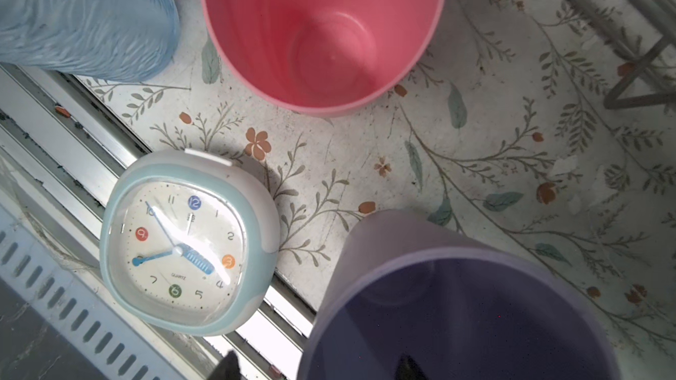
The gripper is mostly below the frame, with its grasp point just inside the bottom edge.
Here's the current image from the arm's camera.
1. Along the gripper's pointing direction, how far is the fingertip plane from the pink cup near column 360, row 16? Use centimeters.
15.9 centimeters
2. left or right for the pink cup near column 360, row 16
right
